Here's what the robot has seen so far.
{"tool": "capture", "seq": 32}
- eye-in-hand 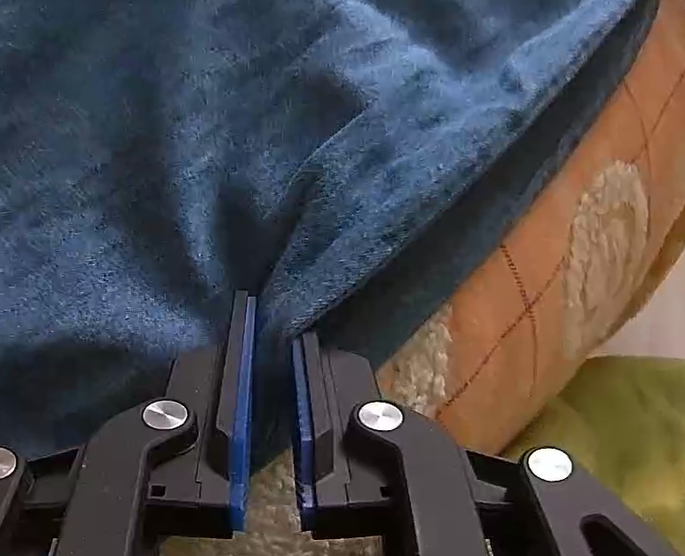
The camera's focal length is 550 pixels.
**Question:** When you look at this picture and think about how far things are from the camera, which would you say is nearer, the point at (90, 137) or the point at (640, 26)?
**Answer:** The point at (90, 137)

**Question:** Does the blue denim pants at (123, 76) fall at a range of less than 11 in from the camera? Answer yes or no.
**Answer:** Yes

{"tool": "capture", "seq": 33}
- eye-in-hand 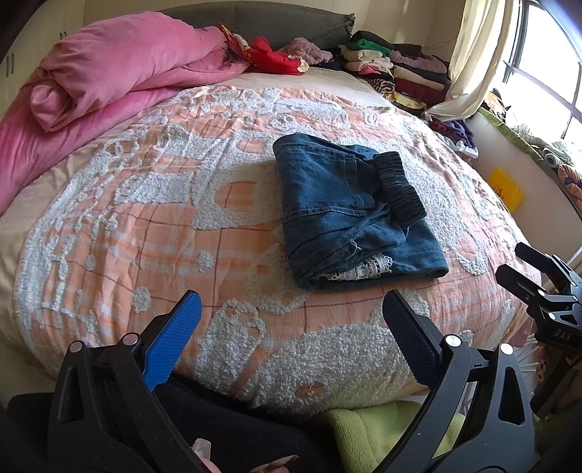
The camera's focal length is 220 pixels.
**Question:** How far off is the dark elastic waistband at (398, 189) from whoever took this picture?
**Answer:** ~8.2 in

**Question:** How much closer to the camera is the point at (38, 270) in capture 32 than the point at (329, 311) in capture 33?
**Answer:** 3.0 in

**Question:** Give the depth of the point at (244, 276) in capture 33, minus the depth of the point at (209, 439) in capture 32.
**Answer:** 4.4 in

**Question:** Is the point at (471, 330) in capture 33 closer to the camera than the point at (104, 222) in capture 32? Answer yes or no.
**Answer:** No

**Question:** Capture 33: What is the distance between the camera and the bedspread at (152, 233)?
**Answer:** ~7.7 in

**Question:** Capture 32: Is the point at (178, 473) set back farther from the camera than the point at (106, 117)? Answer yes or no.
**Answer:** No

